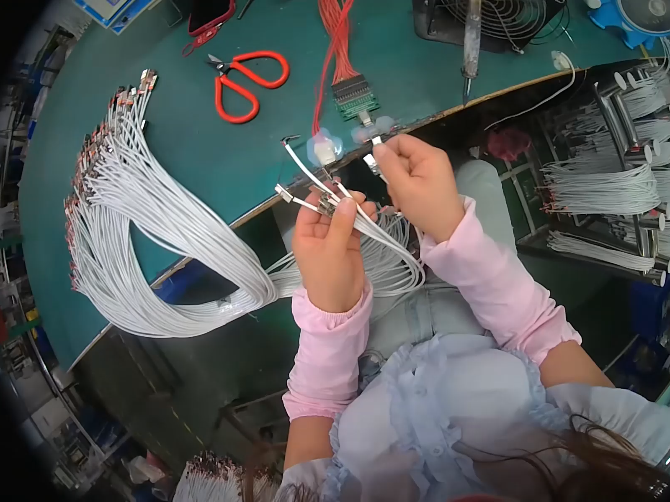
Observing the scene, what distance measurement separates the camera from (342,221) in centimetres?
22.1

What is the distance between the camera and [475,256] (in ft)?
0.668

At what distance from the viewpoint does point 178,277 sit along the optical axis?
92.6 centimetres

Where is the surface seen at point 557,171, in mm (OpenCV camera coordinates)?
(760, -271, 607)

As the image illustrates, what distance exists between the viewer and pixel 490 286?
0.222 meters

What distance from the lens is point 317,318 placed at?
9.19 inches

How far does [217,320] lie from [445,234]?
1.164 ft

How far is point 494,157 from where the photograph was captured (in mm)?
884

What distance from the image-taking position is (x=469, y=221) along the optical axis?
0.201m

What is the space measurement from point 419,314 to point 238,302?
274 millimetres

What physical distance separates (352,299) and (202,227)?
0.176 m

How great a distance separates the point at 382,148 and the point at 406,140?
23mm

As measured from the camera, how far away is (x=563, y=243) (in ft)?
1.964

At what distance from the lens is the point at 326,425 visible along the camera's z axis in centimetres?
25.5

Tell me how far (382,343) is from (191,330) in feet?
0.997

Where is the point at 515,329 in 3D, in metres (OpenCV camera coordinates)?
(0.201, 0.092, 0.229)

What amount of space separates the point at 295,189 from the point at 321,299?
10.9 centimetres

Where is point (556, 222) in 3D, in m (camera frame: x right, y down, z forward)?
(1.047, -0.128, 0.883)
